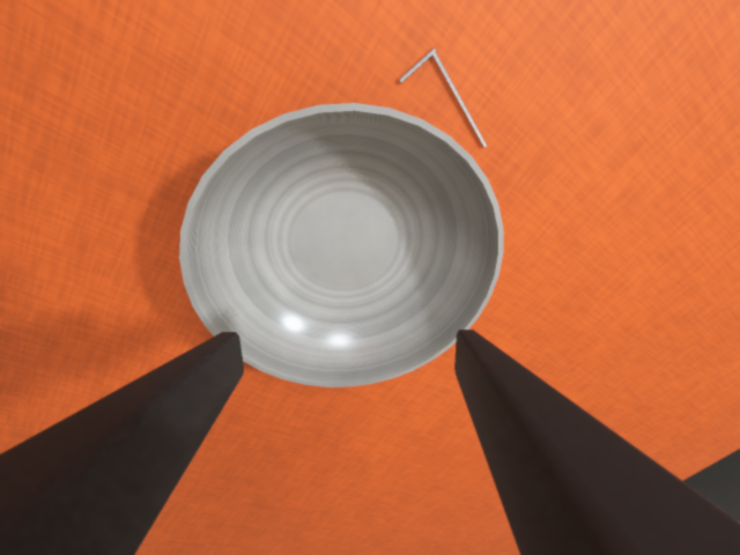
Euclidean distance the hex key at (451, 87) to the bowl at (341, 244):
12 cm
spatial distance the surface at (305, 211) to the surface at (117, 313):
16 cm
dist the surface at (537, 303) to the surface at (325, 369):
19 cm
the hex key at (451, 87) camera distance:
19 cm
the surface at (117, 313) vs the surface at (537, 303) farther:
the surface at (537, 303)
the bowl at (341, 244) depth from viewpoint:
23 cm
nearer item, the surface at (235, 118) vs the surface at (305, 211):
the surface at (235, 118)
viewer distance to the surface at (81, 271):
22 cm
